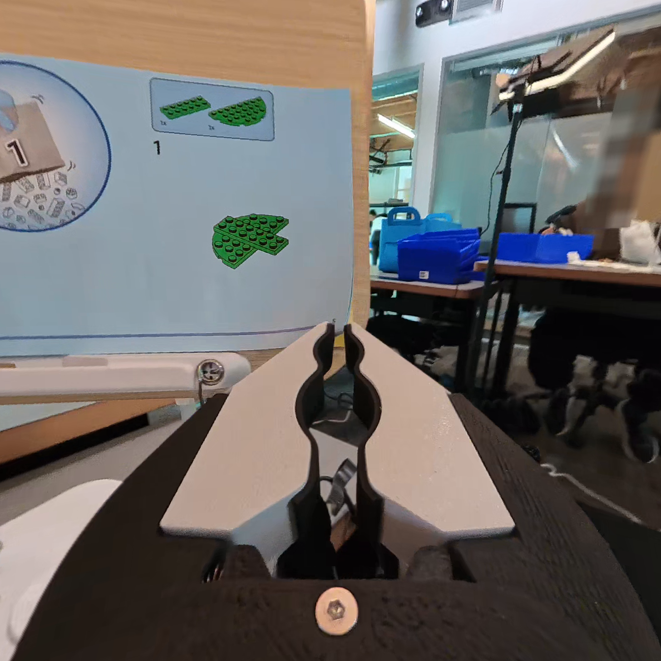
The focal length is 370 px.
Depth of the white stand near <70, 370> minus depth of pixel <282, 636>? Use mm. 104
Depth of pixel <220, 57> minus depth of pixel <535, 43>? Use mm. -2832
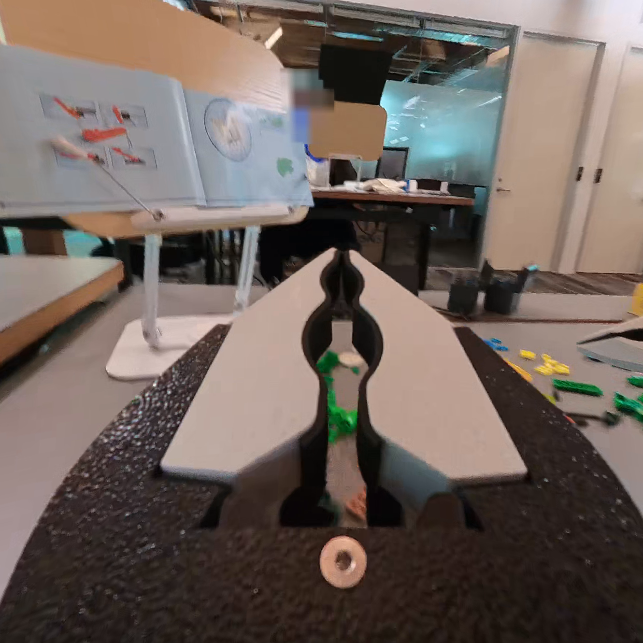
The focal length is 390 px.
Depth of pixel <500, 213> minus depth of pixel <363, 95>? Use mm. 2602
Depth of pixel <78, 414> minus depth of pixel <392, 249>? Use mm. -3964
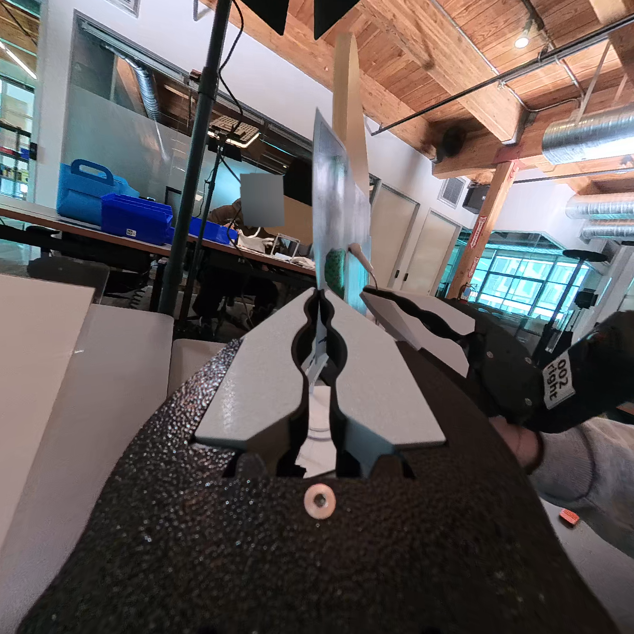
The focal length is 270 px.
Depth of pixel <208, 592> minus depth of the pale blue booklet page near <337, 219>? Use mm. -126
